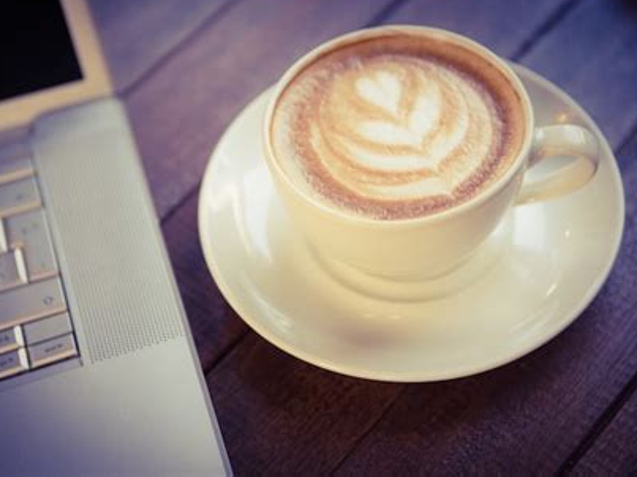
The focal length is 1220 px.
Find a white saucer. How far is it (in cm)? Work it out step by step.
Pixel: (399, 321)
Edge pixels: (209, 267), (610, 267)
Apparent size = 610 - 209 = 401 px
Real size ≈ 14.8 cm
Depth = focal length * real size / apparent size = 1220 * 14.8 / 401 = 45.0 cm
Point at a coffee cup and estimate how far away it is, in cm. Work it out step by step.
Pixel: (410, 149)
Edge pixels: (264, 146), (596, 155)
Apparent size = sqrt((596 - 264)^2 + (155 - 146)^2) = 332 px
Real size ≈ 12.1 cm
Depth = focal length * real size / apparent size = 1220 * 12.1 / 332 = 44.5 cm
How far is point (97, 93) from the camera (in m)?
0.516
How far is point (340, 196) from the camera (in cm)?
43.5
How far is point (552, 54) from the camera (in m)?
0.532
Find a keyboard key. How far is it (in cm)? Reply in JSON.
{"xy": [11, 308], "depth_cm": 45.7}
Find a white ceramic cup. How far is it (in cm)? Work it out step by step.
Pixel: (448, 225)
Edge pixels: (293, 218), (596, 149)
Apparent size = sqrt((596 - 293)^2 + (218 - 149)^2) = 311 px
Real size ≈ 10.9 cm
Depth = focal length * real size / apparent size = 1220 * 10.9 / 311 = 42.8 cm
